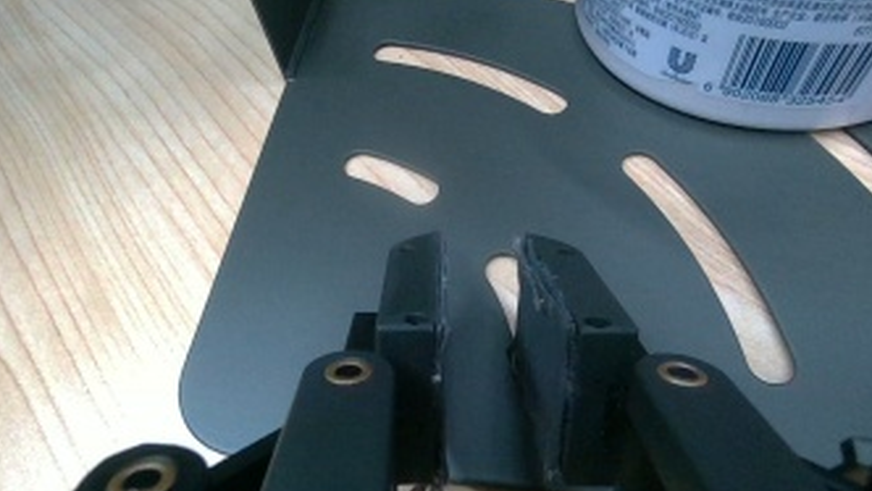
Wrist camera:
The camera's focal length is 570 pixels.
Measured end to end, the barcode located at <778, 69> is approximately 2.6 cm.
